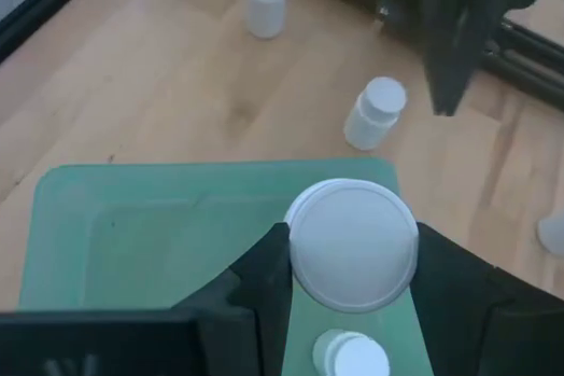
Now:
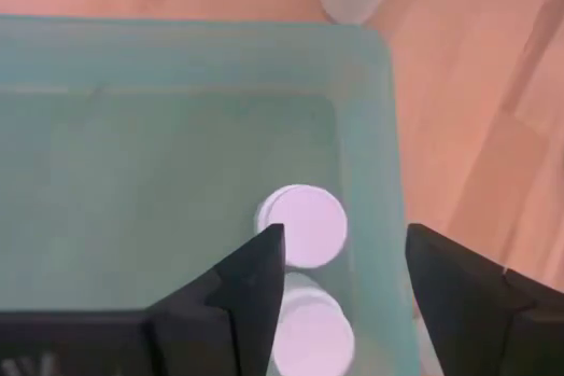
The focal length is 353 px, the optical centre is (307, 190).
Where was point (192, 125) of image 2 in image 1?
[260, 222]
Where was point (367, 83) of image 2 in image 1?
hidden
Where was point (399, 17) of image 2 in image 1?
[398, 143]
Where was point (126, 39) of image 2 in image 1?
[232, 171]
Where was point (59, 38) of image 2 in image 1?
[193, 173]
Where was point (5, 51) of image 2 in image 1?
[158, 181]
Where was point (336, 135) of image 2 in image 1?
hidden
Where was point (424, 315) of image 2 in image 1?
on the gripper
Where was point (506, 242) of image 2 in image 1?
hidden
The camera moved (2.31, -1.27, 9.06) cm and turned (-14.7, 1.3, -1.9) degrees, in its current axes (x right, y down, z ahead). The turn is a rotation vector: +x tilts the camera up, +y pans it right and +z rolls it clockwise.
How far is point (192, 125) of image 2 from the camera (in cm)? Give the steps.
In image 1: (260, 222)
Lens distortion: small
With the camera's turn undone = (260, 222) rotated by (14.7, -1.3, 1.9) degrees = (252, 129)
Disparity in x = 252 - 192 = 60 px
Pixels from centre = 252 - 307 = -55 px
Depth = (focal length * move right - pixels from centre * move ahead) / disparity = (353 * 2.31 - (-55) * 9.06) / 60 = (815.43 - (-498.3)) / 60 = 1313.73 / 60 = 21.9 cm
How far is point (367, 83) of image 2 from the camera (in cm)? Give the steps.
In image 1: hidden, so can't triangulate
Estimated depth ~ 21.6 cm
